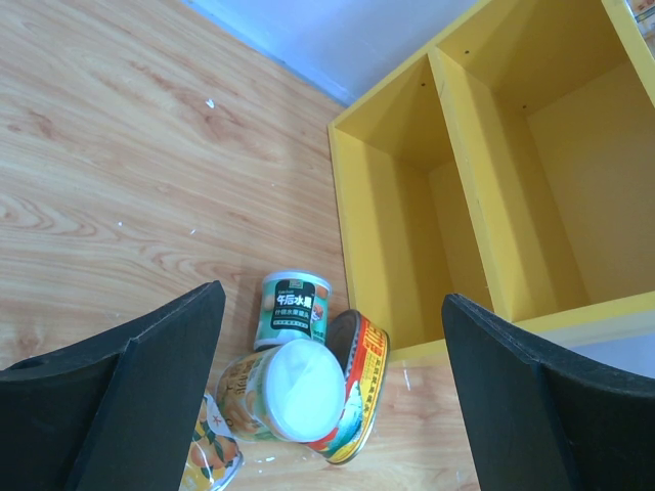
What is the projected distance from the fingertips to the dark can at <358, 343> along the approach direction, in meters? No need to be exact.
0.10 m.
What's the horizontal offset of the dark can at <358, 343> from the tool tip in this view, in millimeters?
Right by 22 mm.
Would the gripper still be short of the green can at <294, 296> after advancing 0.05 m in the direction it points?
Yes.
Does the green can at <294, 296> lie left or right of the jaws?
Left.
